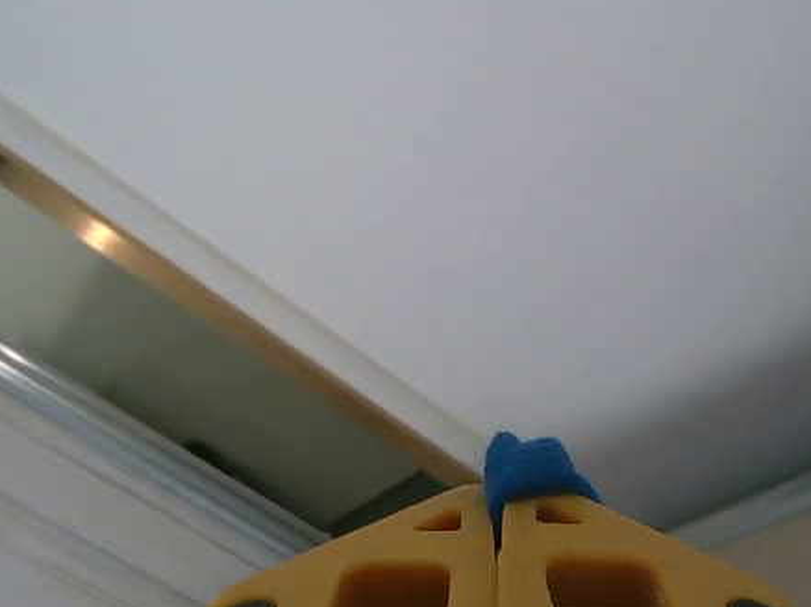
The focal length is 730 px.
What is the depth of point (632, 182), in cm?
66.2
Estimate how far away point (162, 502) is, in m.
0.928
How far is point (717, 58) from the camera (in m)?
0.578
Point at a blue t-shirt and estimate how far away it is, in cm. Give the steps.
Location: (528, 469)
Edges: (486, 494), (569, 458)
Size in pixels = sqrt((569 - 486)^2 + (494 - 458)^2) = 90 px
Actual size: about 1.1 cm
Depth = focal length * actual size / size in pixels = 730 * 1.1 / 90 = 8.9 cm
